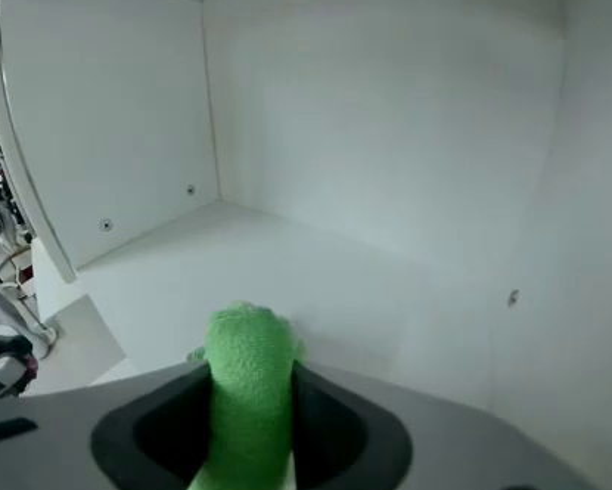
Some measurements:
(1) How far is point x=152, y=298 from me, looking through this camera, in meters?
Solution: 0.168 meters
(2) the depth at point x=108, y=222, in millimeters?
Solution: 195 millimeters
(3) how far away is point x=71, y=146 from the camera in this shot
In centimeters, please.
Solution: 13.4 centimeters
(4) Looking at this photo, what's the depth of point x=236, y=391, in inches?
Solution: 3.1 inches
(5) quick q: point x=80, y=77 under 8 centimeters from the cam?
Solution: No
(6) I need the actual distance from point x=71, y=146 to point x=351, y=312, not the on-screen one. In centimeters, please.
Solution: 31.5 centimeters
